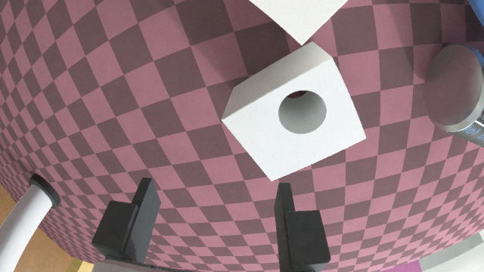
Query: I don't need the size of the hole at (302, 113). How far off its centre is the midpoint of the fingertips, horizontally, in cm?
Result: about 6 cm
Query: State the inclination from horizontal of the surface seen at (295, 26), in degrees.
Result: about 0°
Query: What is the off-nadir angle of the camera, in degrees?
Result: about 34°
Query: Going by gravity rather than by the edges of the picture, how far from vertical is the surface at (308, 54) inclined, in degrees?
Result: about 0°
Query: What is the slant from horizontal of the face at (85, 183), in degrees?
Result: about 0°
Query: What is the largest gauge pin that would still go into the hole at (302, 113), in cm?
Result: about 3 cm
